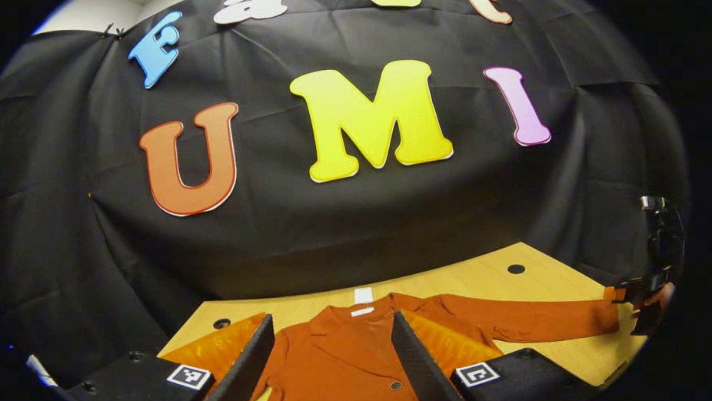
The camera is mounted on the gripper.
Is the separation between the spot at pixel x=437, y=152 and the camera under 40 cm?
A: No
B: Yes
A

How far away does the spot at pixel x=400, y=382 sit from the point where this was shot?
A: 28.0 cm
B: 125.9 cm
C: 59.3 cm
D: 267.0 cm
A

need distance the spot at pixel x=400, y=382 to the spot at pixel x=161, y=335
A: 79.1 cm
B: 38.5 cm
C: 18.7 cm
A

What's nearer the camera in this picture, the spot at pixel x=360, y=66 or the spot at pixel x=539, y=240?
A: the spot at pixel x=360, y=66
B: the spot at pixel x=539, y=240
A

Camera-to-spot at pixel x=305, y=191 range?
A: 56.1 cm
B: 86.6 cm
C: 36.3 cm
A

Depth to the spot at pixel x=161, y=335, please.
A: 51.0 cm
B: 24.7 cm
A

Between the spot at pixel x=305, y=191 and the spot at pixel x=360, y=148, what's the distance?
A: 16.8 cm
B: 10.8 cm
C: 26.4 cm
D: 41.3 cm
A

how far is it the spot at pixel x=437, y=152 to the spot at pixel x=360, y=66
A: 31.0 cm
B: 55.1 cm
A

